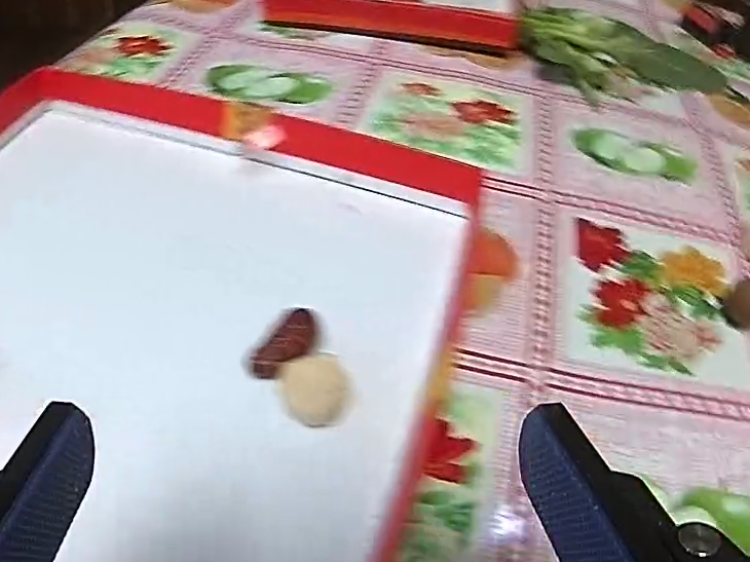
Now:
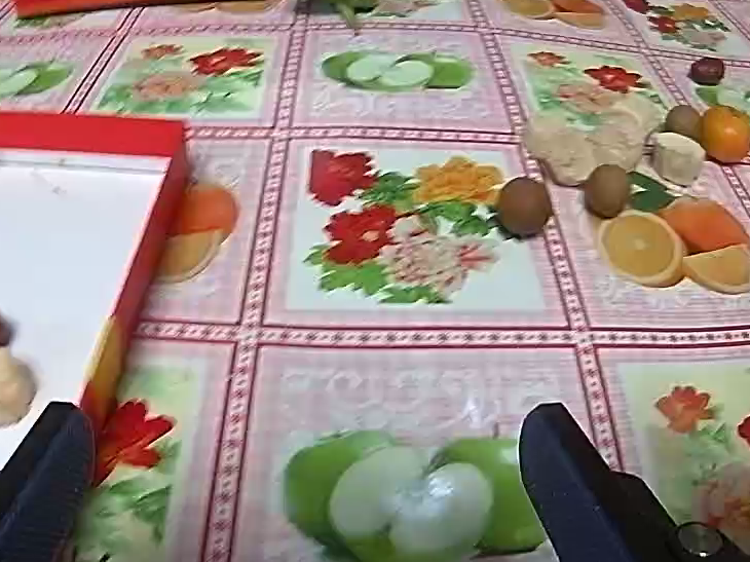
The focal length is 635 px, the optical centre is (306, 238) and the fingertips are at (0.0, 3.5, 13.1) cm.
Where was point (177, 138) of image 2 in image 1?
[473, 185]
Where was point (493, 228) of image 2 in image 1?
[719, 315]
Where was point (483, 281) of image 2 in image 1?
[713, 359]
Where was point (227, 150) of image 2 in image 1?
[499, 201]
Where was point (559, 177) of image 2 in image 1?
out of view
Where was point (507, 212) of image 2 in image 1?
[735, 305]
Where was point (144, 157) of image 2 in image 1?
[440, 196]
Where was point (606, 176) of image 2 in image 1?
out of view
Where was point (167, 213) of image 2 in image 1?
[468, 254]
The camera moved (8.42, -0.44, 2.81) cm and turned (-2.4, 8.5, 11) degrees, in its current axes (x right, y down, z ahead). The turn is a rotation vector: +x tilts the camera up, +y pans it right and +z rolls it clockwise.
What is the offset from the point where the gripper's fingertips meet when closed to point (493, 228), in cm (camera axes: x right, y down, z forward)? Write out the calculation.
Same point in image 1: (719, 315)
Lens distortion: too large to triangulate
Depth: about 26.0 cm
Right of the camera: about 7.9 cm
Down from the camera: about -0.4 cm
Offset = (right, down, depth) - fingertips = (7.9, -0.4, 26.0) - (0.0, 3.5, 13.1) = (7.9, -3.9, 12.9) cm
Would the fingertips close on that exact spot? no
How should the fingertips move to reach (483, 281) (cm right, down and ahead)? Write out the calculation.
Same point in image 1: (713, 359)
Lens distortion: too large to triangulate
Depth: about 23.8 cm
Right of the camera: about 6.8 cm
Down from the camera: about 1.6 cm
Offset = (right, down, depth) - fingertips = (6.8, 1.6, 23.8) - (0.0, 3.5, 13.1) = (6.8, -1.9, 10.7) cm
Would the fingertips close on that exact spot? no
